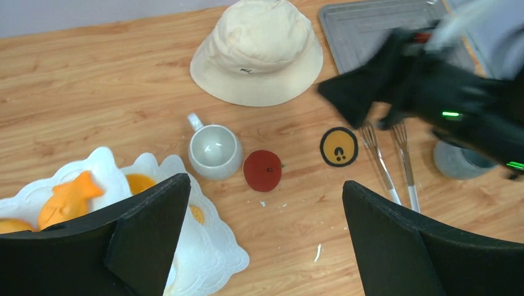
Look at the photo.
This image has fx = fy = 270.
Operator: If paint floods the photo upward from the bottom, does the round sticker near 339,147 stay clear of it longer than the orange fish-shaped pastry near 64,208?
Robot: Yes.
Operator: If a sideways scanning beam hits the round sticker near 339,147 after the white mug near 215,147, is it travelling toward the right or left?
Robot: Right.
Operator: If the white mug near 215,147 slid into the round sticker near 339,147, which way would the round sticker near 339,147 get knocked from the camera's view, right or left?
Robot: Right.
